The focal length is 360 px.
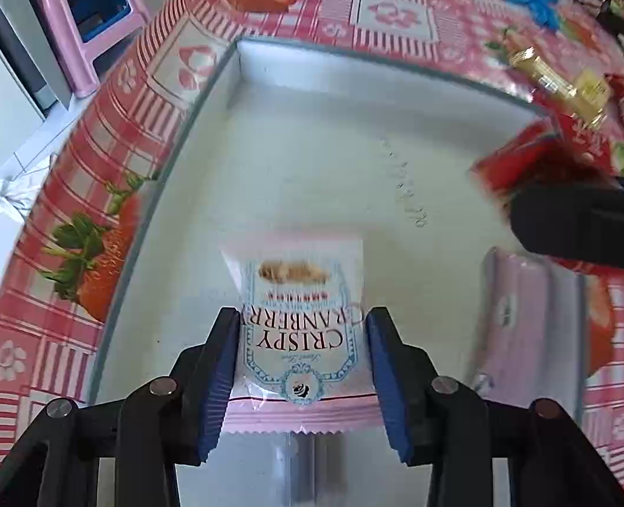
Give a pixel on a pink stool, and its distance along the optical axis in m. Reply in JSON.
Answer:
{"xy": [89, 4], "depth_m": 0.744}

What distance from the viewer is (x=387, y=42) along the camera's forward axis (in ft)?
0.79

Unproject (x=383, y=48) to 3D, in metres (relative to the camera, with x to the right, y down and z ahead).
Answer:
(0.056, -0.154, 0.236)

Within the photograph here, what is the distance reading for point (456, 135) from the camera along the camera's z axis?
0.20 meters

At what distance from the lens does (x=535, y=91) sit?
23.6 cm

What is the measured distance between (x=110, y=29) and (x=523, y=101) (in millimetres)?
1142

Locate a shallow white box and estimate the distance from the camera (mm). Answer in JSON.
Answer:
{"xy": [252, 62], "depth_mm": 197}

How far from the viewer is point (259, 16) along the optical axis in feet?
0.79

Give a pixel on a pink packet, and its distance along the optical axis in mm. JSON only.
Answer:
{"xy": [515, 314], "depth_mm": 151}

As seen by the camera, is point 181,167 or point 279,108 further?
point 279,108

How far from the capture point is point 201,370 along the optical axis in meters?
0.08

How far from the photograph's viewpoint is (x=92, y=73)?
2.824ft

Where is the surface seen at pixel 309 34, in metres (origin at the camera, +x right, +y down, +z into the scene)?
(-0.001, -0.166, 0.237)

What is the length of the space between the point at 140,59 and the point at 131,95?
2.3 centimetres

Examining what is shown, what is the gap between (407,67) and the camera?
18.5 centimetres

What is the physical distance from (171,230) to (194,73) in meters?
0.11

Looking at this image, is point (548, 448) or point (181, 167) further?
point (181, 167)

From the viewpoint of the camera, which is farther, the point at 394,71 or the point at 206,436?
the point at 394,71

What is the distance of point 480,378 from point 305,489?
91 millimetres

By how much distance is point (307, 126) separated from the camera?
0.20 metres
